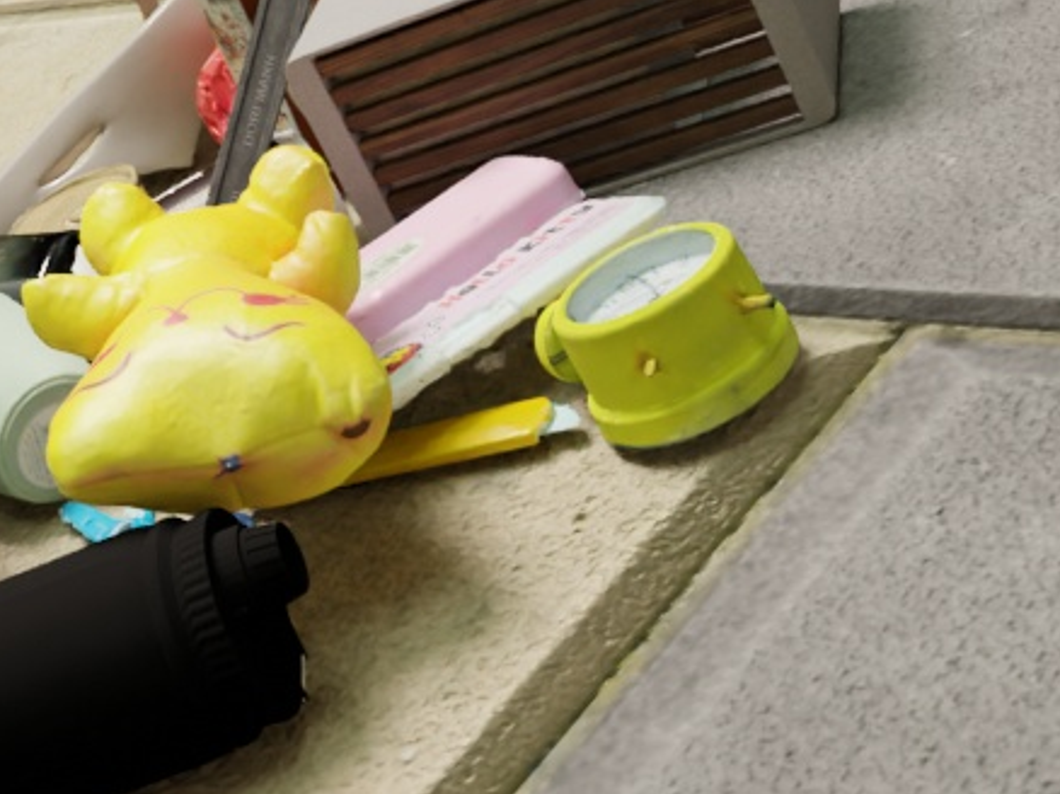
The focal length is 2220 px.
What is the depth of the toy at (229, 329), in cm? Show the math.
Edge pixels: (21, 297), (356, 297)
Actual span ≈ 13.1 cm
Span in the image = 356 - 21 = 335 px
Distance from the camera = focal length × actual span / span in the image = 2220 × 13.1 / 335 = 86.8 cm
